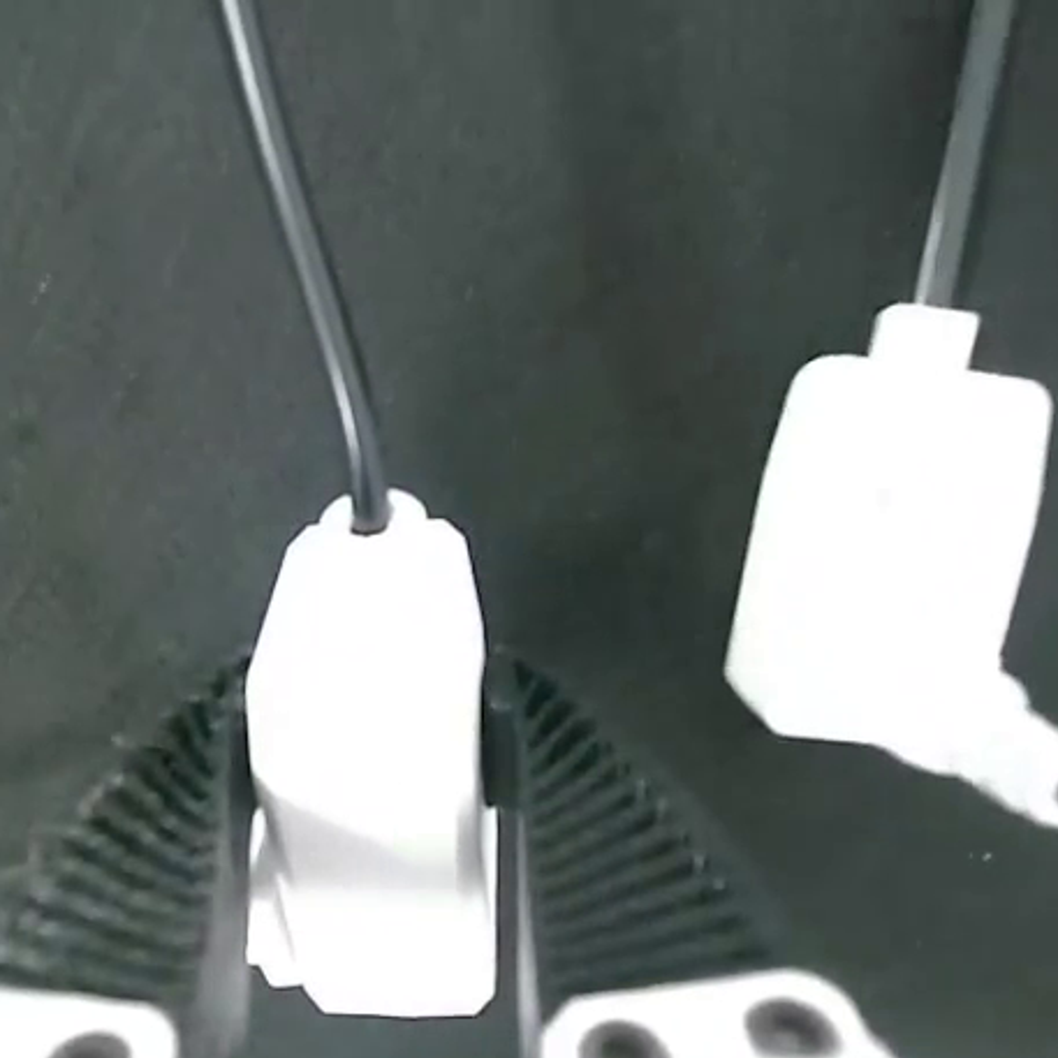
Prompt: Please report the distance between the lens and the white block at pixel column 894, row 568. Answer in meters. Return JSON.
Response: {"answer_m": 0.122}

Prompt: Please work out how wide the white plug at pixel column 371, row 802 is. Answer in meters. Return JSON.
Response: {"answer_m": 0.024}

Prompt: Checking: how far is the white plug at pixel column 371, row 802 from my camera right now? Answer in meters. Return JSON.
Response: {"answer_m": 0.110}

